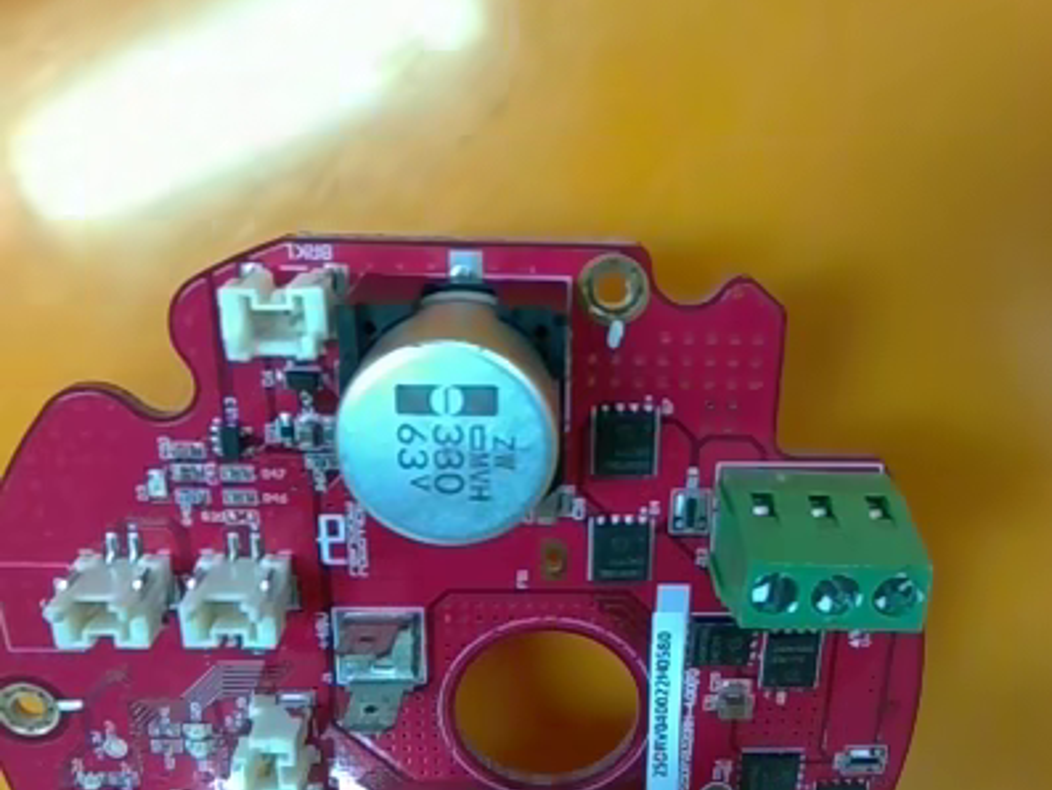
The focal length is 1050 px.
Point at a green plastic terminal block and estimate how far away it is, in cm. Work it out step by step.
Position in the image: (820, 550)
Endpoints: (711, 544), (926, 551)
Size in pixels = √((926 - 711)² + (551 - 544)²) = 215 px
True size ≈ 1.9 cm
Depth = focal length × true size / size in pixels = 1050 × 1.9 / 215 = 9.3 cm
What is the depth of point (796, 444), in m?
0.113
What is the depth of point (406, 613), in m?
0.099
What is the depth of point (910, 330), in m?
0.109
